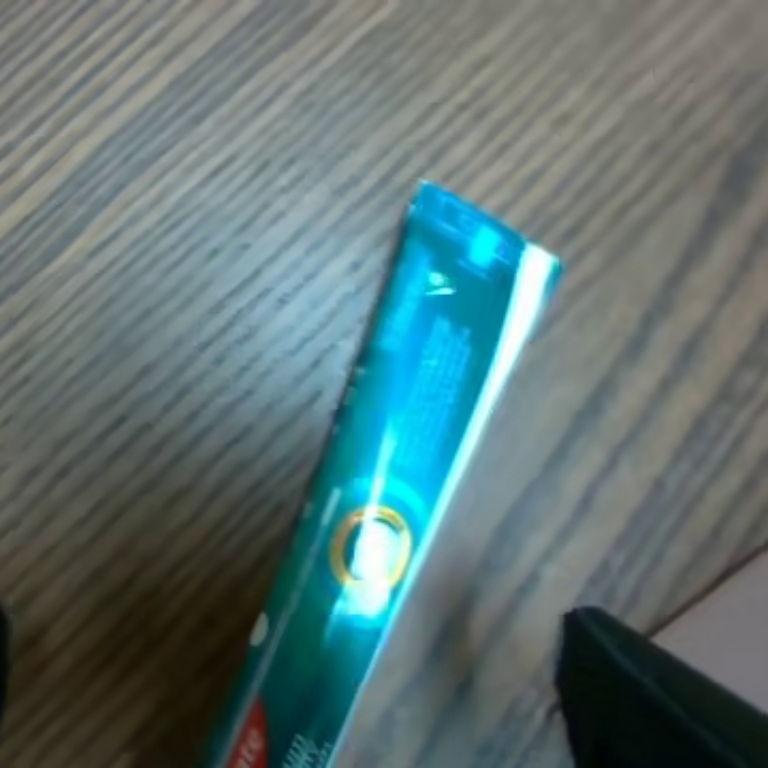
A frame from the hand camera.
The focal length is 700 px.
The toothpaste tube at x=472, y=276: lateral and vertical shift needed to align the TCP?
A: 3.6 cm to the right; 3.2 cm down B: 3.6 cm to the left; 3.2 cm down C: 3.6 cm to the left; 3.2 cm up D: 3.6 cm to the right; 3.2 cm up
D
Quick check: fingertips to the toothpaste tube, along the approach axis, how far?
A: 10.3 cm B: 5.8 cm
B
